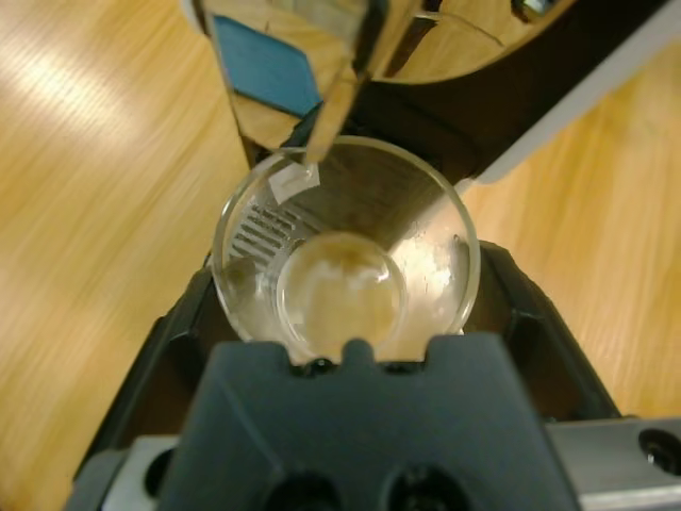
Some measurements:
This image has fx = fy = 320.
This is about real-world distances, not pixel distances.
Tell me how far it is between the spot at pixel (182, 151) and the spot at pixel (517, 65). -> About 19.7 cm.
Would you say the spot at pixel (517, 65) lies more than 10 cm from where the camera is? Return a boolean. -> False
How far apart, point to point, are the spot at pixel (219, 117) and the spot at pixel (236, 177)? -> I'd say 4.4 cm.
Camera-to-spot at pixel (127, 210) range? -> The spot at pixel (127, 210) sits about 18.6 cm away.
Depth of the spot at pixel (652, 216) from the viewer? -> About 25.1 cm from the camera.
